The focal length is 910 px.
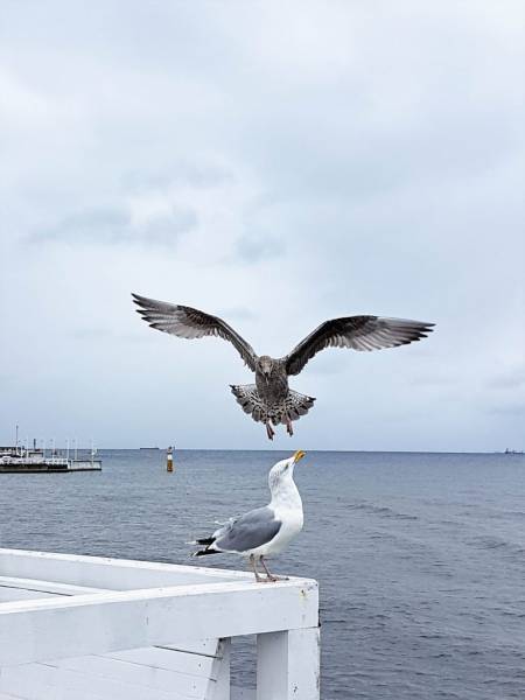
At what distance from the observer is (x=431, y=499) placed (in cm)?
7519

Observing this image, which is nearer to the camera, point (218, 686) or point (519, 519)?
point (218, 686)

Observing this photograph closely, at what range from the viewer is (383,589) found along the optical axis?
28.3 meters

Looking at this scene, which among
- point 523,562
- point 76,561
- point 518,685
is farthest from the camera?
point 523,562

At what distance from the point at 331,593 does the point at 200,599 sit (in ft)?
82.1

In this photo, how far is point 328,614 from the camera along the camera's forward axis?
78.1 feet

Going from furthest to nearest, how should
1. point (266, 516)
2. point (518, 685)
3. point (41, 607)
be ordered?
point (518, 685), point (266, 516), point (41, 607)

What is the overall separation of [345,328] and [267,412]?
107 centimetres

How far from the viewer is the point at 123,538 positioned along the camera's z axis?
42.3 m

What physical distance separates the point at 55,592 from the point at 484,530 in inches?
1876

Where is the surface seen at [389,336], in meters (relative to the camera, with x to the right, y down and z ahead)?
(0.62, -0.07, 4.41)

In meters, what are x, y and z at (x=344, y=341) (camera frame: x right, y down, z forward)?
(0.41, -0.04, 4.57)

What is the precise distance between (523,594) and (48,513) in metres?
38.2

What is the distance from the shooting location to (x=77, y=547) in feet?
128

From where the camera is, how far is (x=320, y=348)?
4441 millimetres

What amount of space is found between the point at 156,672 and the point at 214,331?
162 centimetres

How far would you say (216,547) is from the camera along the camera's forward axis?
3.87 metres

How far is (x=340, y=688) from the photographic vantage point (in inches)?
663

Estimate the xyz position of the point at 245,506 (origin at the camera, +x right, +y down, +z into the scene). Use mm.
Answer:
(-1147, 10639, 61594)

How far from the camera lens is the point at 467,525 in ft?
171

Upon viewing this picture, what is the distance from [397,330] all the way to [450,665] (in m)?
16.4

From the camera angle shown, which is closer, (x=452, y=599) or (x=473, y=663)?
(x=473, y=663)

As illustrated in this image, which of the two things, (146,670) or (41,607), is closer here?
(41,607)
